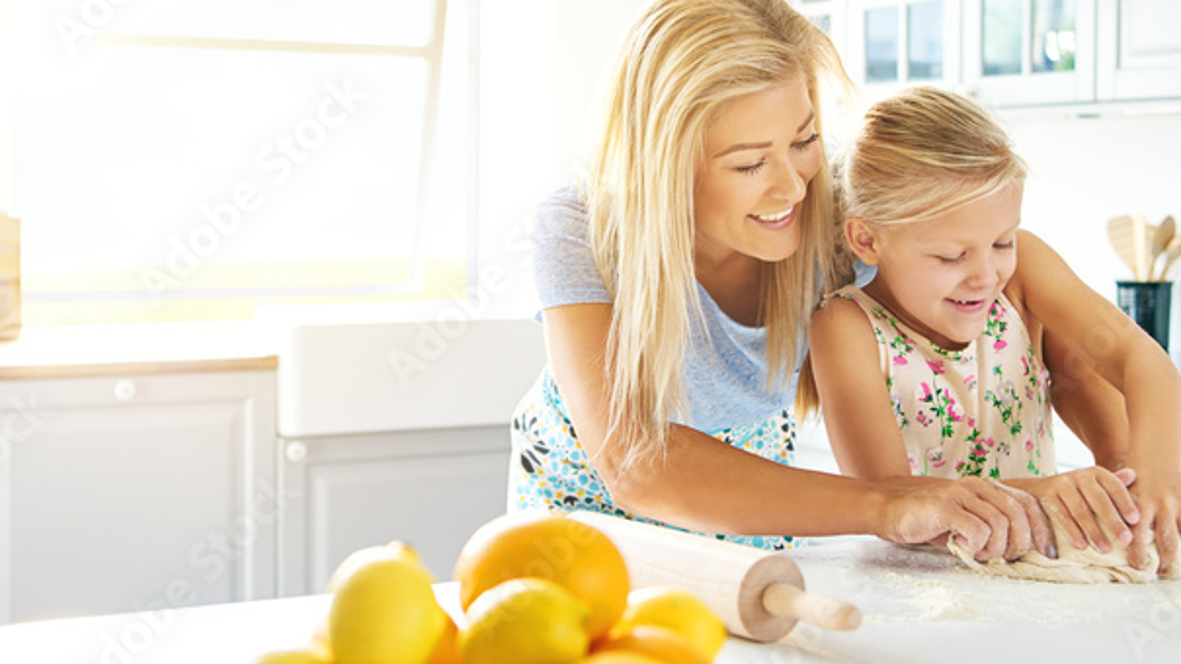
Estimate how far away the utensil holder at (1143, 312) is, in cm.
305.5
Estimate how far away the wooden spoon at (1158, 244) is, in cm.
308.6
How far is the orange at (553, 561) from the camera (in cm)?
83.0
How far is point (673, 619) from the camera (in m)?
0.79
